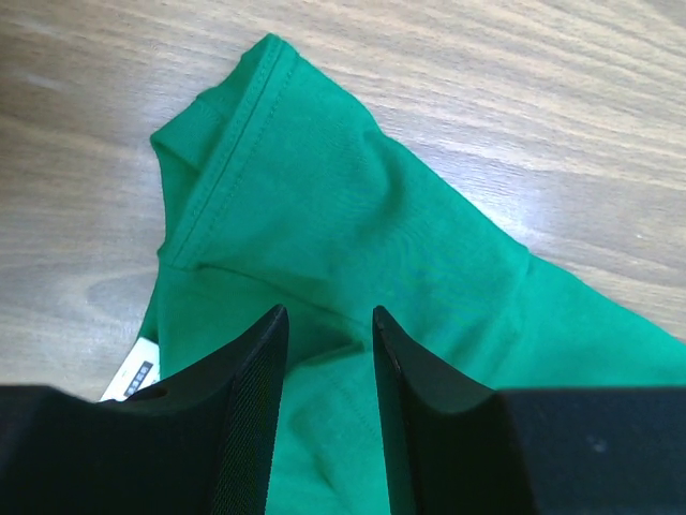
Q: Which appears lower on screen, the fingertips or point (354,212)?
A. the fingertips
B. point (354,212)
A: A. the fingertips
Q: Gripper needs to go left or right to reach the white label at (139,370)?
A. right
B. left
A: B. left
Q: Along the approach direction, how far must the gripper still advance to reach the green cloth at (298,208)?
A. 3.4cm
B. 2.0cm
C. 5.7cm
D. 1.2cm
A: A. 3.4cm
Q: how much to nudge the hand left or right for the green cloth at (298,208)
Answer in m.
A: Left: 0.011m.
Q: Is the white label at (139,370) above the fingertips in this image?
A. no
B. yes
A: A. no
